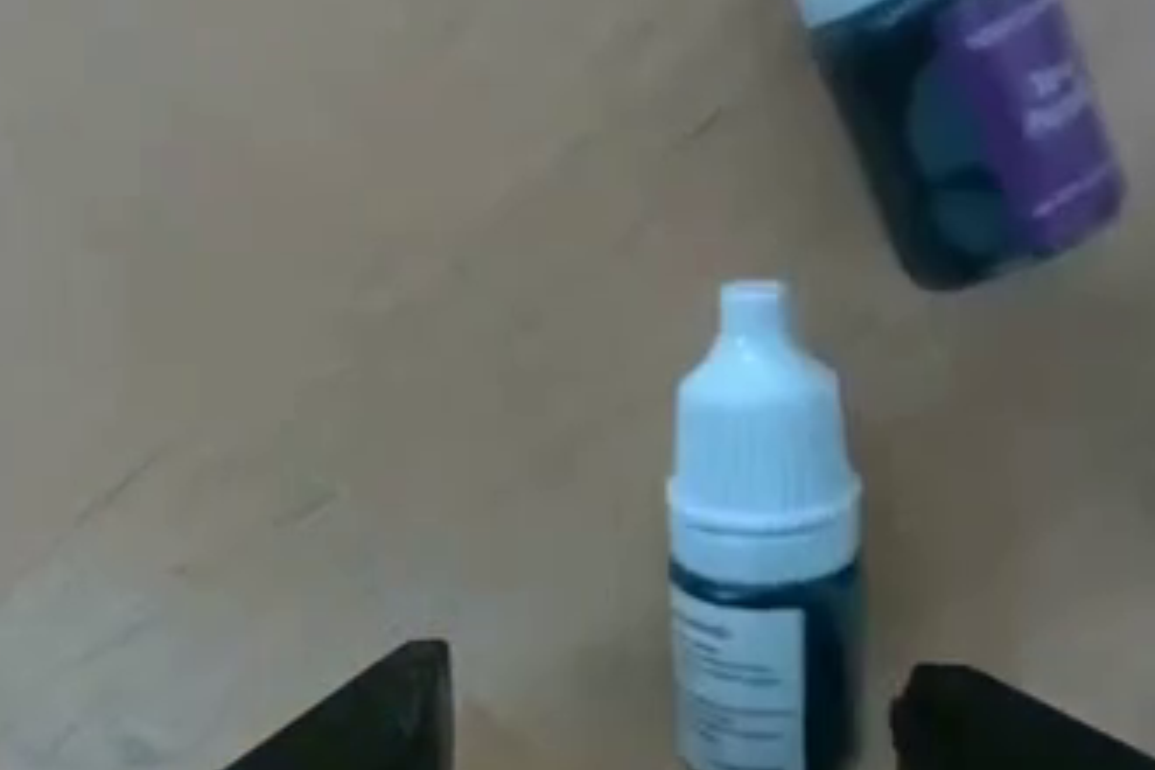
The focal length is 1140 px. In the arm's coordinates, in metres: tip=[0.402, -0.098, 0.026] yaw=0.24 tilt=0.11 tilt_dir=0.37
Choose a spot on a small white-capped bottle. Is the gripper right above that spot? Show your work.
Small white-capped bottle: at (764, 491)
Where the gripper would land: (688, 698)
Gap right in the picture ≈ 0.004 m
Gap up in the picture ≈ 0.023 m
Picture right, in the arm's axes = (cos(yaw), sin(yaw)) = (cos(0.24), sin(0.24)) = (0.971, 0.238)
Picture up, in the arm's axes = (-sin(yaw), cos(yaw)) = (-0.238, 0.971)
Move = gap right × picture right + gap up × picture up = 0.004 × (0.971, 0.238) + 0.023 × (-0.238, 0.971) = (-0.002, 0.023) m
New position = tip + move = (0.402, -0.098) + (-0.002, 0.023) = (0.400, -0.075) m
Distance to move = √((-0.002)² + 0.023²) = 0.023 m
Lined up (within 0.02 m)? 0.023 ≥ 0.02, so no
